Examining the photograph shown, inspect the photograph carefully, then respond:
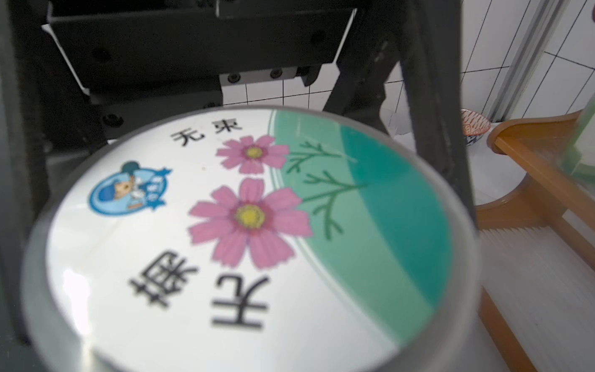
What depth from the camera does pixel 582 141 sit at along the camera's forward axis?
1.102 ft

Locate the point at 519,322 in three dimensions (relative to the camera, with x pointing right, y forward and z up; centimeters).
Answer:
(26.0, 39.3, -15.2)

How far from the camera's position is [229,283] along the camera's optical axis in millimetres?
48

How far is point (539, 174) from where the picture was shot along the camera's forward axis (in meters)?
0.347

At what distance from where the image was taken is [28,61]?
0.199 ft

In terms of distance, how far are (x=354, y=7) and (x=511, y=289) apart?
0.451 metres

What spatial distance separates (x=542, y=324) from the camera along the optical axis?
0.392 metres

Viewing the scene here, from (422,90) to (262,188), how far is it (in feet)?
0.186

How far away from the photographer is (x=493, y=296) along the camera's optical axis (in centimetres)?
41.4

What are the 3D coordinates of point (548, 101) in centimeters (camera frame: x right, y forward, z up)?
(52.9, 71.1, 17.0)

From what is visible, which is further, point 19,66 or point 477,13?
point 477,13

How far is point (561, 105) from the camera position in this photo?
68.9cm

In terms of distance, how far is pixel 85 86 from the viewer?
91 millimetres

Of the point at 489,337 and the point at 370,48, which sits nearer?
the point at 370,48

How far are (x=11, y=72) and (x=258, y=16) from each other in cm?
7.1

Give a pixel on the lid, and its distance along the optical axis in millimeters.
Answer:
(250, 257), 52 millimeters

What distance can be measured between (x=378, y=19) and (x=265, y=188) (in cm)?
7.0

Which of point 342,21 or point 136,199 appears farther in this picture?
point 342,21
